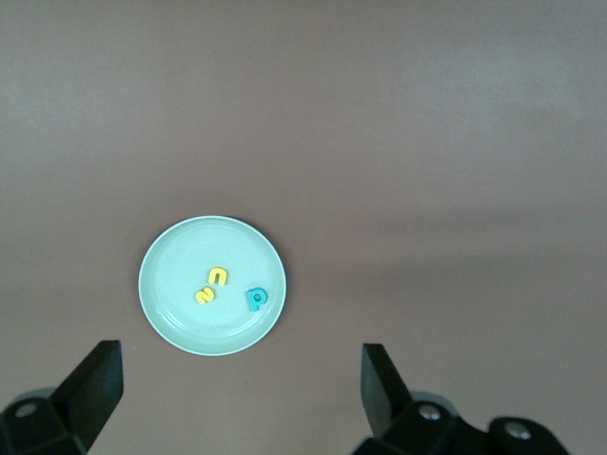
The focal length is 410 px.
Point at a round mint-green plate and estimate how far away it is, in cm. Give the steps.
Position in the image: (204, 317)
Edge pixels: (139, 285), (286, 285)
Size in pixels = 286 - 139 = 147 px
Actual size ~ 19.7 cm
Distance from the camera = focal length * actual size / size in pixels = 410 * 19.7 / 147 = 54.9 cm
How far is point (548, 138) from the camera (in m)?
0.558
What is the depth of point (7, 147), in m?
0.537
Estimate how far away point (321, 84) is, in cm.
53.9
